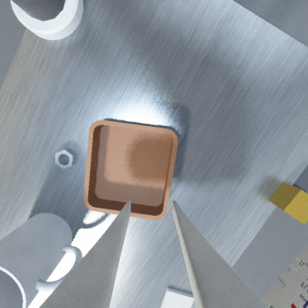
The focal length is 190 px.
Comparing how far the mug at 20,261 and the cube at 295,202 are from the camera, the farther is the cube.
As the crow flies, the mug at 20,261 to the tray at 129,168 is 6.6 in.
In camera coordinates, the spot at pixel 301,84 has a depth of 10.4 in.
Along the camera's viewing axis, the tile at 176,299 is 12.3 in out.
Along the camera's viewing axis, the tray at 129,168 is 11.1 in out.
